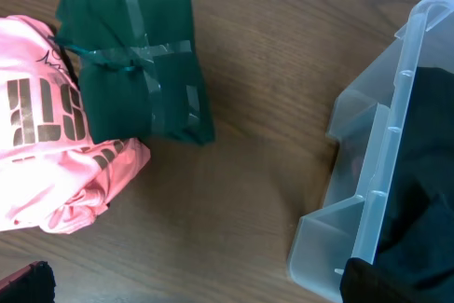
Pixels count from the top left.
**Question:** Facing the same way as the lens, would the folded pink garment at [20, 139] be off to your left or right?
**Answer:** Left

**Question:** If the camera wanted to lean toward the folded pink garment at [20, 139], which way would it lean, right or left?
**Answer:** Left

